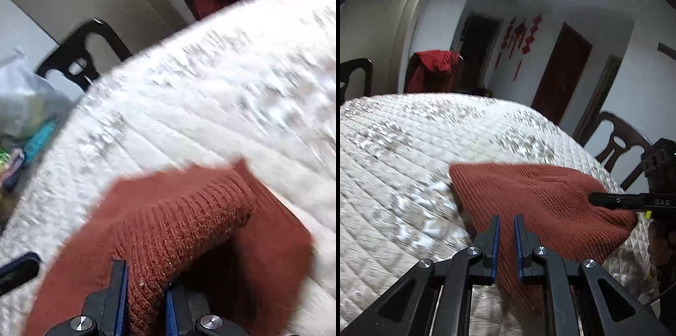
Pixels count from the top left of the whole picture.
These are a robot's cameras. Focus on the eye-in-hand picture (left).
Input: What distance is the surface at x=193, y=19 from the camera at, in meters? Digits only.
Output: 1.072
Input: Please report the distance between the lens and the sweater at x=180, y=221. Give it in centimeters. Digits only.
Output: 12.8
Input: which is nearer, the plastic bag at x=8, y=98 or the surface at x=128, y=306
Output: surface at x=128, y=306
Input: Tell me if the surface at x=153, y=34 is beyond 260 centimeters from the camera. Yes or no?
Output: No.
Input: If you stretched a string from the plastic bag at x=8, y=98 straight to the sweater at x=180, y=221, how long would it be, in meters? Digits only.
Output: 0.948
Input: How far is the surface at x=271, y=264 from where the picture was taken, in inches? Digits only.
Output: 6.0
